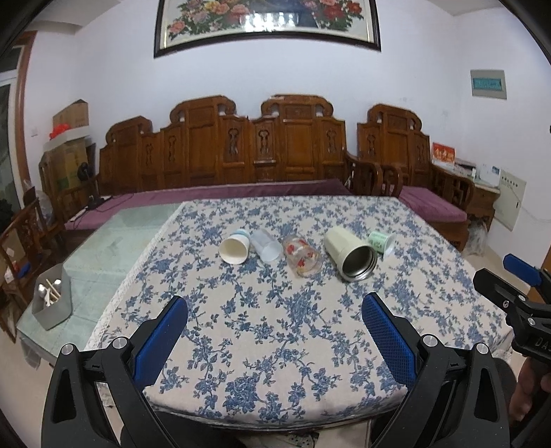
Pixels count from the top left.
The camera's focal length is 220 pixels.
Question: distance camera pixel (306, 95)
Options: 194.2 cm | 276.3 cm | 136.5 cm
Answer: 136.5 cm

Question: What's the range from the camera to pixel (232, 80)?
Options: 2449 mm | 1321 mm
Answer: 1321 mm

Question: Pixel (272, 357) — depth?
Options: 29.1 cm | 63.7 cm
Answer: 29.1 cm

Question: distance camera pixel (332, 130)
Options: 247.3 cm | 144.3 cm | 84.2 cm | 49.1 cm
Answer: 144.3 cm

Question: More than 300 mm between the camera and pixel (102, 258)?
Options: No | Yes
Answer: Yes

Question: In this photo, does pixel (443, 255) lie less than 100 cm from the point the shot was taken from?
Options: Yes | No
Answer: Yes

